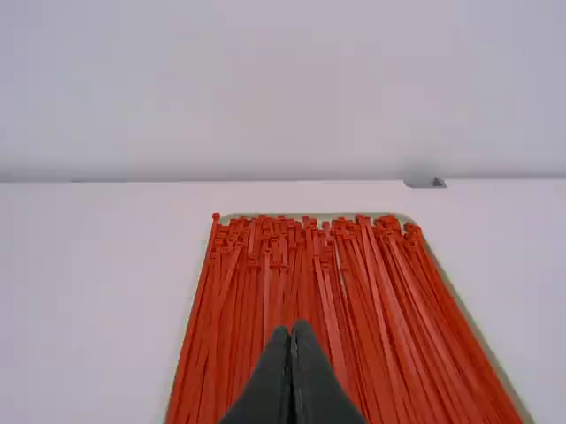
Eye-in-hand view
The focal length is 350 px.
distance from camera to the spot at column 430, row 40?
[A] 494 mm [B] 233 mm [C] 1049 mm
Answer: A
How far into the scene is the spot at column 225, row 74, counting from the camera?
[A] 1095 mm [B] 504 mm [C] 2378 mm [D] 232 mm
Answer: B
Compute the depth of the spot at column 482, row 389 in camera coordinates.
[A] 124 mm [B] 264 mm [C] 564 mm
Answer: B
Compute the depth difference, the spot at column 417, row 152 minus the spot at column 476, row 362.
[A] 525 mm [B] 921 mm [C] 299 mm [D] 1615 mm
Answer: C
